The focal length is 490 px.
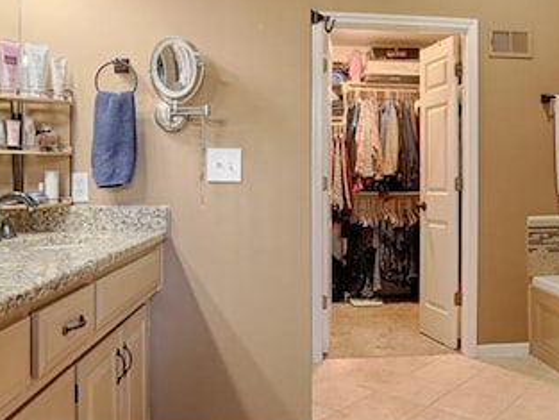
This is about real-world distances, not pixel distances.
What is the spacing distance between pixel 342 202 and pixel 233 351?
270cm

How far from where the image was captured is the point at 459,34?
3.02 m

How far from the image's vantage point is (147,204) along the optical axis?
2.13 meters

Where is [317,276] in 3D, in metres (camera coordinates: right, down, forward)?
(0.25, 0.40, 3.00)

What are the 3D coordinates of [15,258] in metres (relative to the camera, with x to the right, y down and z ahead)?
(-0.69, 0.12, 1.45)

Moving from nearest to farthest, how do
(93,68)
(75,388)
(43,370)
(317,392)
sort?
(43,370) → (75,388) → (93,68) → (317,392)

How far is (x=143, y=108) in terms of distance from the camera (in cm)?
212

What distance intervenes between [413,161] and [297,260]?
2814 mm

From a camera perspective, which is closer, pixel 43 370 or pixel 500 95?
pixel 43 370

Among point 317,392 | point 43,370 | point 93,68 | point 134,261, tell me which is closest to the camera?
point 43,370

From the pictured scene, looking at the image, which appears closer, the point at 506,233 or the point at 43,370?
the point at 43,370

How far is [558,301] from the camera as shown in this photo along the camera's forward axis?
2.73m

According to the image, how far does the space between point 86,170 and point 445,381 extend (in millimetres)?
2136

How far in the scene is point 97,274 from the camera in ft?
4.70

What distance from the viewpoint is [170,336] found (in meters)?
2.14

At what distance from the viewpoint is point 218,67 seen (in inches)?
81.6

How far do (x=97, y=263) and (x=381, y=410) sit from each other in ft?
5.43

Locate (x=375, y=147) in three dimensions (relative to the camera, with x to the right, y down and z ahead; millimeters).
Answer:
(924, -592, 4506)

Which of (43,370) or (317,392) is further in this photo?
(317,392)

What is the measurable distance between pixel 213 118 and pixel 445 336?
7.27ft

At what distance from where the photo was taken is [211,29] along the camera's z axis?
2.07 m

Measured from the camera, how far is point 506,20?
2.96 metres

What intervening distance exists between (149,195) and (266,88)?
0.66 meters
